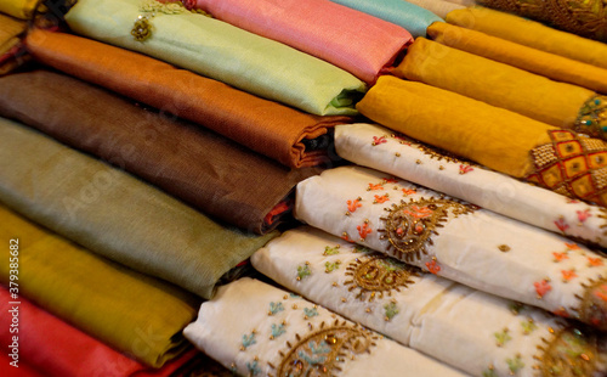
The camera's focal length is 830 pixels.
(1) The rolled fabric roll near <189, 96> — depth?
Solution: About 0.829 metres.
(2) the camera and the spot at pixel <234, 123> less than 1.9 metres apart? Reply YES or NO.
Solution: YES.
